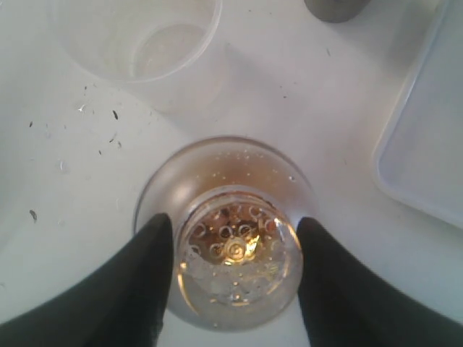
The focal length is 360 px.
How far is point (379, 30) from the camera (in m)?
0.321
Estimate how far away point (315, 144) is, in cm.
31.7
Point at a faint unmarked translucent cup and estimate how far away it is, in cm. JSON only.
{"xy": [141, 43], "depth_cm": 32.9}
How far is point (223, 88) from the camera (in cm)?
32.2
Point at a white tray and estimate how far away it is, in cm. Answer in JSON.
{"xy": [427, 138], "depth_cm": 31.2}
